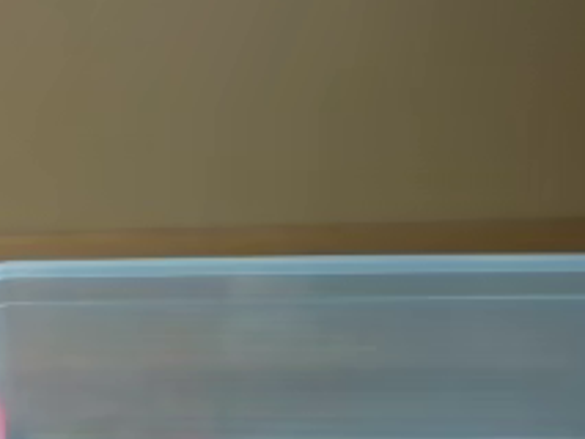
What is the distance between the camera and the tub at (388, 297)? Use centimetres. Number only. 34.9
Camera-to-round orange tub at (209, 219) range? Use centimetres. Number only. not in frame
